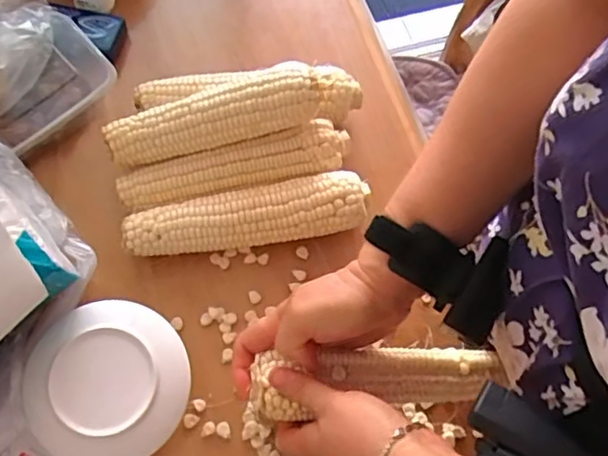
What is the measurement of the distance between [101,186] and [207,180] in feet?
0.393

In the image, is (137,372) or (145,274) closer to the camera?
(137,372)

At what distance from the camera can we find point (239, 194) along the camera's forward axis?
0.498 metres

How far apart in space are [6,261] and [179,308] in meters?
0.183

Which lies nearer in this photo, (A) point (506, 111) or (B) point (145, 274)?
(A) point (506, 111)

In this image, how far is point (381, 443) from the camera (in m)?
0.336

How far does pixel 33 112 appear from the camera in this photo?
523 millimetres

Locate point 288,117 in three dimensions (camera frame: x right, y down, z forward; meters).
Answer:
(-0.014, -0.094, 0.491)

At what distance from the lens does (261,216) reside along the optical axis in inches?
19.27

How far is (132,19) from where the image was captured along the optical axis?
0.633 metres

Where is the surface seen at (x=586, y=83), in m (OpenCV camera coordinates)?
(0.119, -0.061, 0.258)

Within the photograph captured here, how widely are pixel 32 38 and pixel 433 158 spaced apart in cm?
38.6

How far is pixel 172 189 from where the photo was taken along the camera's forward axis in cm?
50.3

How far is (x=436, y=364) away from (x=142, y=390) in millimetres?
214

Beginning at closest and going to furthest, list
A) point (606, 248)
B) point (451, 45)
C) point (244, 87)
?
point (606, 248) → point (244, 87) → point (451, 45)

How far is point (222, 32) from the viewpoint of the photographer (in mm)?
617

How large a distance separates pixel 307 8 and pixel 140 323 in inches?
15.52

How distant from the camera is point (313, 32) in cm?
62.1

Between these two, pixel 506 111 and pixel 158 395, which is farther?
pixel 158 395

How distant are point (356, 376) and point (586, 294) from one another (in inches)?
7.18

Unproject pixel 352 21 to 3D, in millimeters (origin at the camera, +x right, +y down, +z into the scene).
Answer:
(52, -227, 644)

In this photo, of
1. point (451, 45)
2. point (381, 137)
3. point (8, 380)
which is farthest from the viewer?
point (451, 45)

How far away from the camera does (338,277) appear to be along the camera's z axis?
38.6 cm
